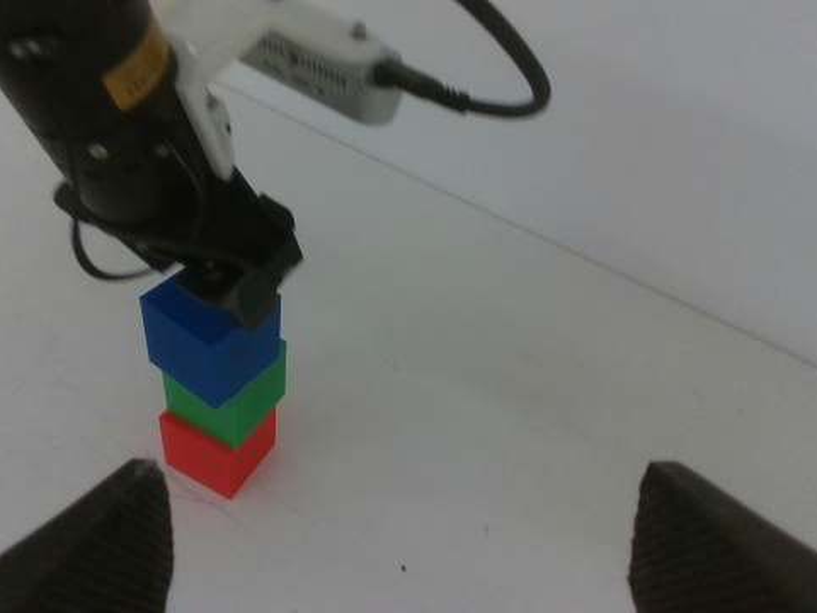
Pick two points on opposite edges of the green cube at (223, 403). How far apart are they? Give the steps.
Real size ≈ 6.4 cm
Opposite edges: (180, 416), (285, 387)
Size in the image = √((285 - 180)² + (416 - 387)²) = 109 px
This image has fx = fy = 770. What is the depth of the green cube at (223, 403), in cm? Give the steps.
Depth = focal length × real size / size in the image = 770 × 6.4 / 109 = 45.2 cm
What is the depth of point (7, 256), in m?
0.62
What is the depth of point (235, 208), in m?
0.32
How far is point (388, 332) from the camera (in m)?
0.61
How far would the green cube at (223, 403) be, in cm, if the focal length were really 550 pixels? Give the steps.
Depth = focal length × real size / size in the image = 550 × 6.4 / 109 = 32.3 cm
